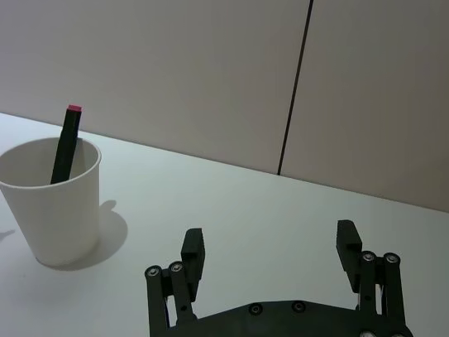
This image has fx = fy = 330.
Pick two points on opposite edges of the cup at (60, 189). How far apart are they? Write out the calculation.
True size ≈ 13.2 cm
Edges: (35, 140), (92, 250)
Size in pixels = √((92 - 35)² + (250 - 140)²) = 124 px
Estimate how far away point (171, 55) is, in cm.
47.3
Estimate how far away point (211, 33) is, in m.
0.447
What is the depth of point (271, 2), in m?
0.412
